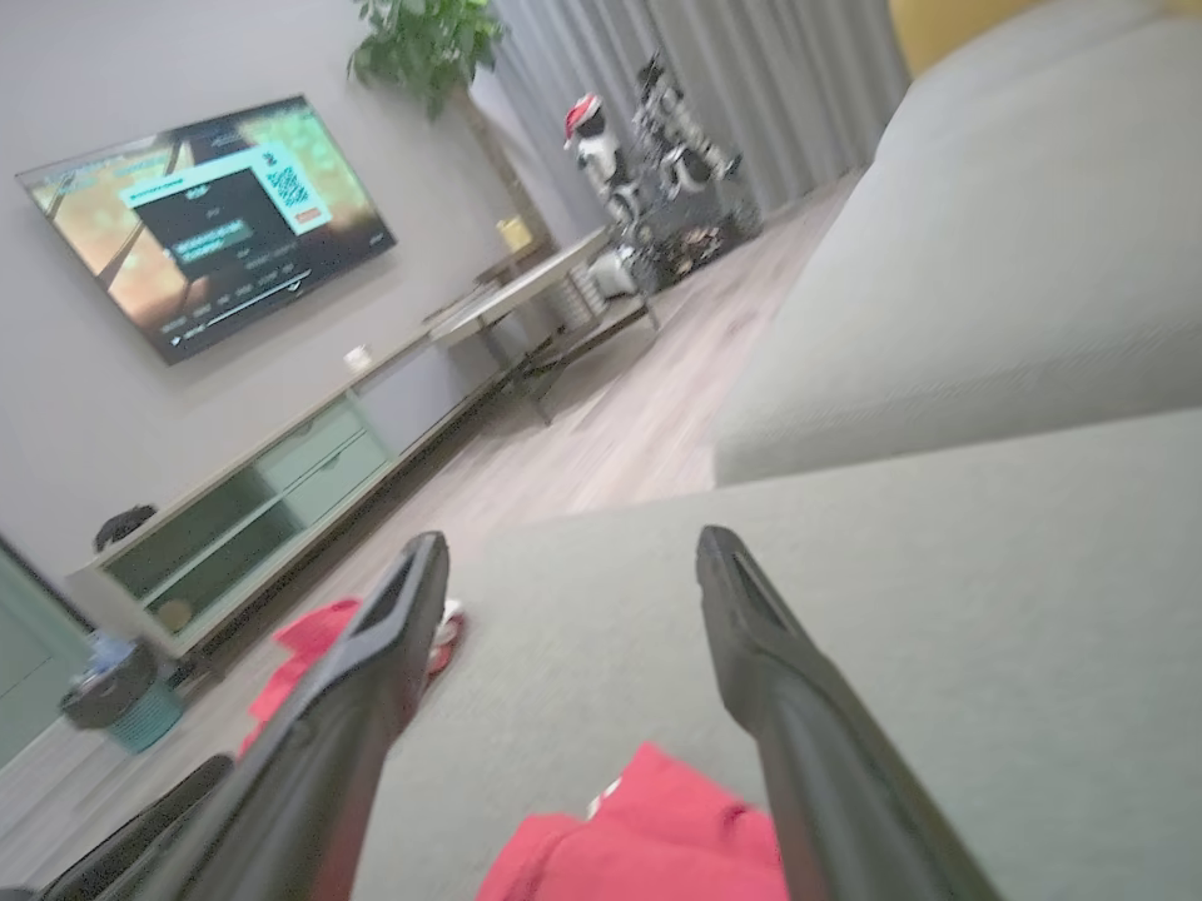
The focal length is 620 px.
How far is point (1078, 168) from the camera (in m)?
0.569
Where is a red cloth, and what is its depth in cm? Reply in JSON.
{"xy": [582, 855], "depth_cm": 18.6}
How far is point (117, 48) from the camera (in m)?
2.220
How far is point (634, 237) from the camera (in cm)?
316.2
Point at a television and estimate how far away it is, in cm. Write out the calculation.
Pixel: (215, 214)
Edge pixels: (165, 132), (264, 316)
Apparent size = √((264 − 165)² + (316 − 132)²) = 209 px
Real size ≈ 74.2 cm
Distance = focal length × real size / apparent size = 620 × 74.2 / 209 = 220.1 cm
